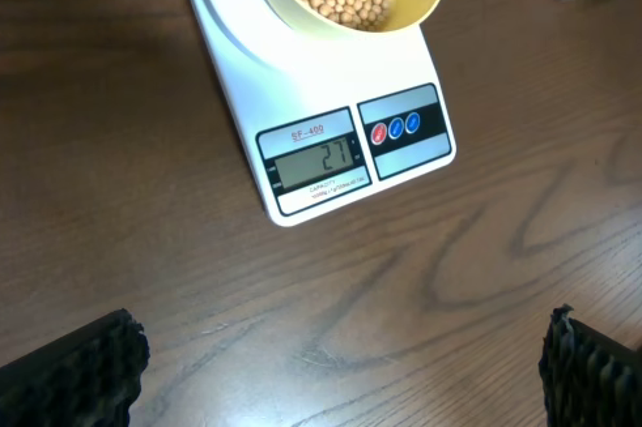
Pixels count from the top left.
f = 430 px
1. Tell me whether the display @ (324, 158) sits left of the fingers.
yes
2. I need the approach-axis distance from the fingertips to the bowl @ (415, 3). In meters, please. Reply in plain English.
Counting only the direction the gripper points, the bowl @ (415, 3) is ahead of the jaw tips by 0.216 m.
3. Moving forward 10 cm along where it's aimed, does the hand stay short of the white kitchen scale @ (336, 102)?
yes
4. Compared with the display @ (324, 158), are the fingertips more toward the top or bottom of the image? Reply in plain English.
The fingertips are nearer the bottom of the image than the display @ (324, 158).
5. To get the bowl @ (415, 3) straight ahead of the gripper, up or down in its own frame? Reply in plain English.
In the gripper's own frame, the vertical direction toward the bowl @ (415, 3) is up.
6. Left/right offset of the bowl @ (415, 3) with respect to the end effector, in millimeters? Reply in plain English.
In the left-right direction, the bowl @ (415, 3) is displaced from the claw by 42 mm right.
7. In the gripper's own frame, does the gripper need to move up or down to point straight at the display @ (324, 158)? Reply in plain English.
In the gripper's frame, the vertical direction toward the display @ (324, 158) is down.
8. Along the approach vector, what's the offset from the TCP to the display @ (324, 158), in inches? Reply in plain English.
The fingertips would come level with the display @ (324, 158) after a forward move of 7.4 in.
